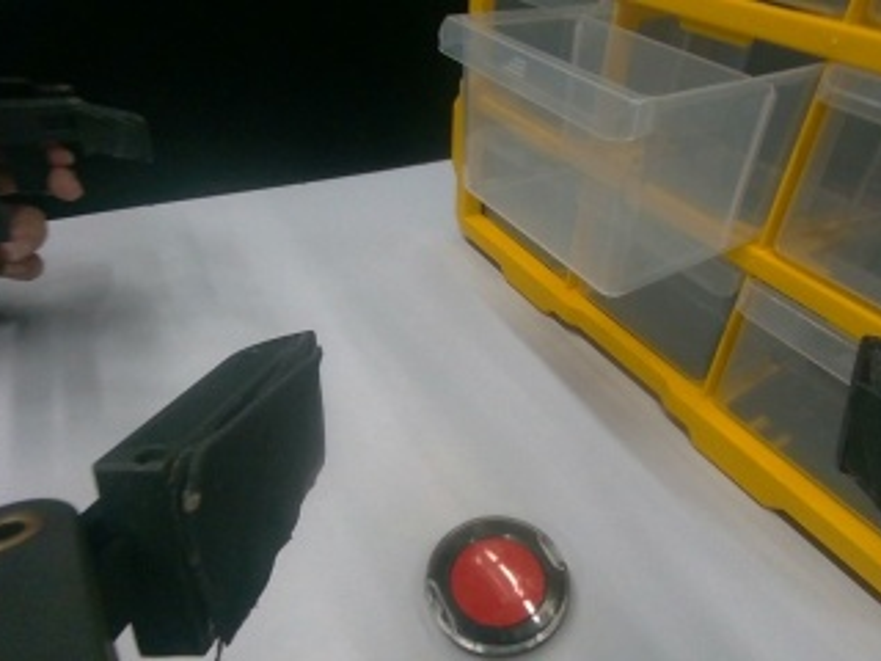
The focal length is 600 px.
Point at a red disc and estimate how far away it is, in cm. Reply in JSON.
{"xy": [496, 574], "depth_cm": 25.6}
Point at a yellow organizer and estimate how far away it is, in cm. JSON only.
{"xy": [805, 309], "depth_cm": 26.3}
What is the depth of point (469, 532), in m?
0.27
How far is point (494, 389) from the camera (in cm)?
35.8
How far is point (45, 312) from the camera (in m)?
0.38
